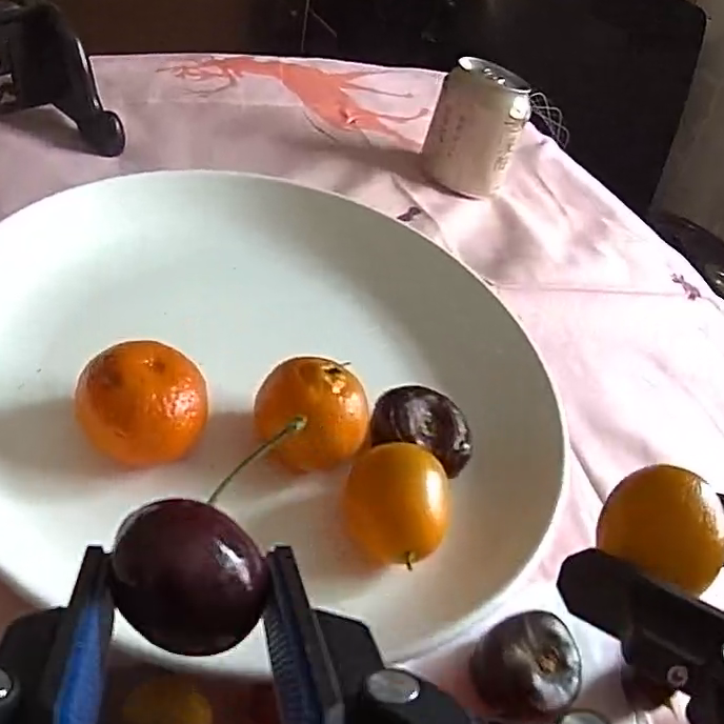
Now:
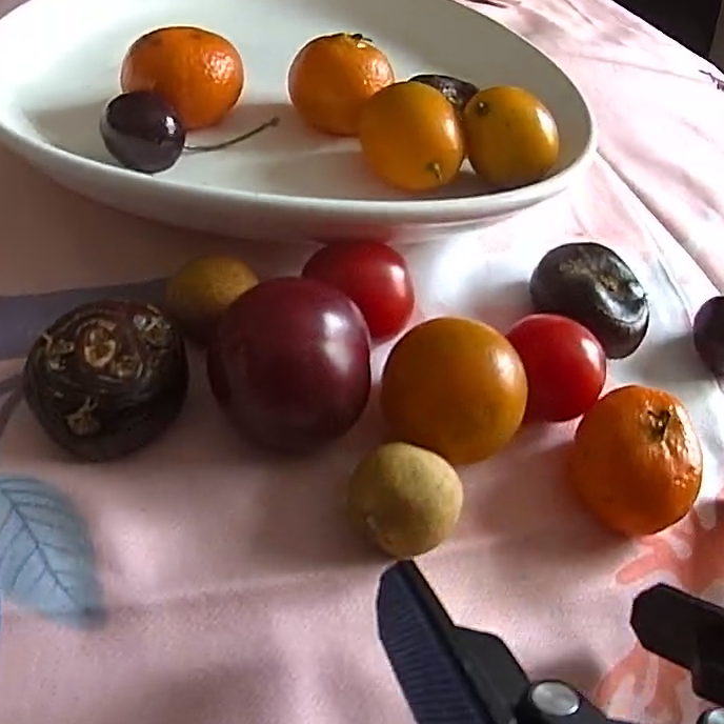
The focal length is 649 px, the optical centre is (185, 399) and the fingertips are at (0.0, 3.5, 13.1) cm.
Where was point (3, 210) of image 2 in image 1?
out of view
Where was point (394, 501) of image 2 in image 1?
out of view
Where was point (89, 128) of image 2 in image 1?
[42, 445]
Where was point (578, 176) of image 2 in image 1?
[548, 536]
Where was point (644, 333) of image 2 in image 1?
[570, 702]
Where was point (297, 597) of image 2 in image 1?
out of view
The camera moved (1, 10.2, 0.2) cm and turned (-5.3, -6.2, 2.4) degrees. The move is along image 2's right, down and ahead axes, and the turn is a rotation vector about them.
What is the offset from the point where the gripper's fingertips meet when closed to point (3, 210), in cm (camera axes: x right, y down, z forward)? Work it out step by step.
Same point in image 1: out of view, so can't triangulate
Estimated depth ~ 21.6 cm
Right of the camera ~ -6.4 cm
Down from the camera ~ -6.6 cm
Offset = (right, down, depth) - fingertips = (-6.4, -6.6, 21.6) - (0.0, 3.5, 13.1) = (-6.4, -10.1, 8.5) cm
Is that point where the fingertips would close? no
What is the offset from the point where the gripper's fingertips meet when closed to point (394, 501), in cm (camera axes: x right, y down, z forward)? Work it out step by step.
Same point in image 1: out of view, so can't triangulate
Estimated depth ~ 13.2 cm
Right of the camera ~ 4.5 cm
Down from the camera ~ 2.2 cm
Offset = (right, down, depth) - fingertips = (4.5, 2.2, 13.2) - (0.0, 3.5, 13.1) = (4.5, -1.3, 0.1) cm
Is that point where the fingertips would close? maybe
